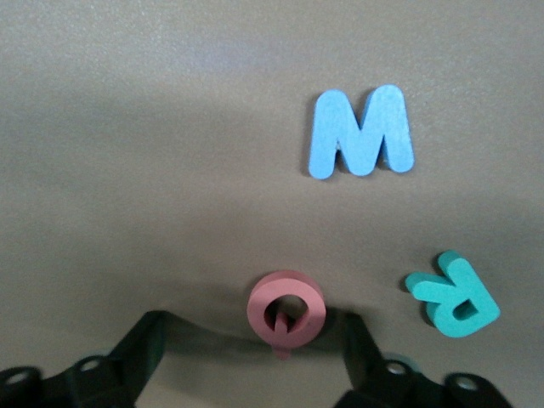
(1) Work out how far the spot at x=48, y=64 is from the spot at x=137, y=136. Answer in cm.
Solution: 4.0 centimeters
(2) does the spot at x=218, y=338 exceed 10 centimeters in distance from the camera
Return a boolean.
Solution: True
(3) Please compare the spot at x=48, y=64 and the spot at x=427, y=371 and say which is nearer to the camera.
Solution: The spot at x=48, y=64
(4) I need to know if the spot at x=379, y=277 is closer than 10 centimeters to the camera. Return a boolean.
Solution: False
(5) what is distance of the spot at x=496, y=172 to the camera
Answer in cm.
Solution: 12.8 centimeters
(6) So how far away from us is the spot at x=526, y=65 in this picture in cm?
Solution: 11.9 centimeters
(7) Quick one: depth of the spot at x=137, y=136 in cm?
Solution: 12.6 centimeters
